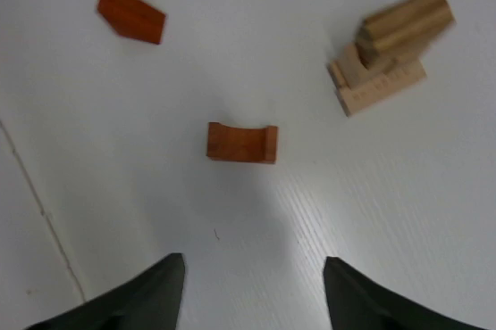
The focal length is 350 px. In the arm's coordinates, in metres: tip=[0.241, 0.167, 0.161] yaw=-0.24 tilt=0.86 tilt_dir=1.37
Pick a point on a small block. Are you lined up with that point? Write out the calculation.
Small block: pixel (131, 20)
Spot straight below the gripper: (261, 242)
Offset right in the image ≈ -0.115 m
Offset up in the image ≈ 0.201 m
Image right, in the arm's axes = (cos(yaw), sin(yaw)) = (cos(-0.24), sin(-0.24)) = (0.971, -0.238)
Image up, in the arm's axes = (-sin(yaw), cos(yaw)) = (0.238, 0.971)
Move = offset right × image right + offset up × image up = -0.115 × (0.971, -0.238) + 0.201 × (0.238, 0.971) = (-0.064, 0.223) m
Target = tip + move = (0.241, 0.167) + (-0.064, 0.223) = (0.177, 0.390) m
Length of the move = √((-0.064)² + 0.223²) = 0.232 m
Lined up (within 0.02 m)? 0.232 ≥ 0.02, so no
